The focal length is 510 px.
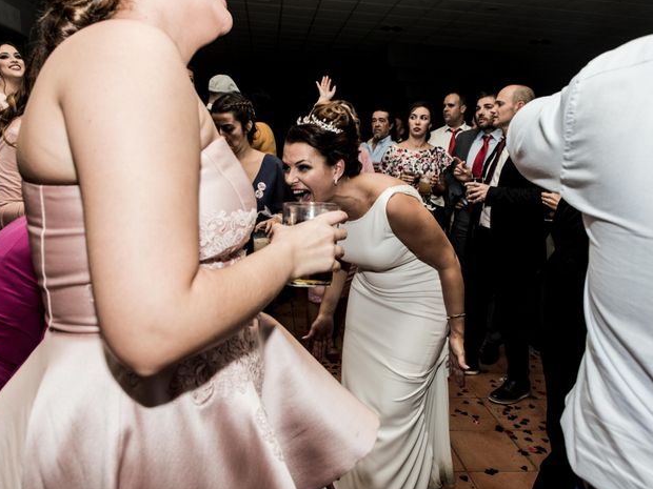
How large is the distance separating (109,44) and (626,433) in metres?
0.96

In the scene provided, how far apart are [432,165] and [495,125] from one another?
0.94 metres

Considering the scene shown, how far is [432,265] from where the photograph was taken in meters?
2.06

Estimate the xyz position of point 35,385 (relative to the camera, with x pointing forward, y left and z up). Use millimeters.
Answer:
(723, 414, -201)

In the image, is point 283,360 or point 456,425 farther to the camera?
point 456,425

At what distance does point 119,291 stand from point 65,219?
0.19 m

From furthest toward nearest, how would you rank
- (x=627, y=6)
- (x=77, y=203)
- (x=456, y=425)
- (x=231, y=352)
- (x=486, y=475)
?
(x=627, y=6), (x=456, y=425), (x=486, y=475), (x=231, y=352), (x=77, y=203)

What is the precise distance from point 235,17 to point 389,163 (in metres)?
6.33

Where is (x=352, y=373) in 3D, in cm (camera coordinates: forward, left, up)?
(230, -12, -58)

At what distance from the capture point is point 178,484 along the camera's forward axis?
713 millimetres

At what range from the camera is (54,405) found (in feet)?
2.21

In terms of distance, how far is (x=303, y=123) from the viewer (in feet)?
7.44

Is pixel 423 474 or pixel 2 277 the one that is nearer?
pixel 2 277

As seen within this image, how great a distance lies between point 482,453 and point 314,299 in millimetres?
1671

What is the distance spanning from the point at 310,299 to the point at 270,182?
1.08 meters

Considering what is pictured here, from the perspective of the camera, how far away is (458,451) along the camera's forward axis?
8.82 feet

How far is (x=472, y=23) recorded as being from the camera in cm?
938

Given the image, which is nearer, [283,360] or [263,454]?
[263,454]

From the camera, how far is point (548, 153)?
0.90m

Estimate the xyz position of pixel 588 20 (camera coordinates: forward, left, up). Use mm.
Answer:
(8930, -4566, 3913)

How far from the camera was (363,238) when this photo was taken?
209cm

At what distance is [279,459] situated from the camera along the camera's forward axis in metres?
0.75

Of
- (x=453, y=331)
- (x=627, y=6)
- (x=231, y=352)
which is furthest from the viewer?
(x=627, y=6)
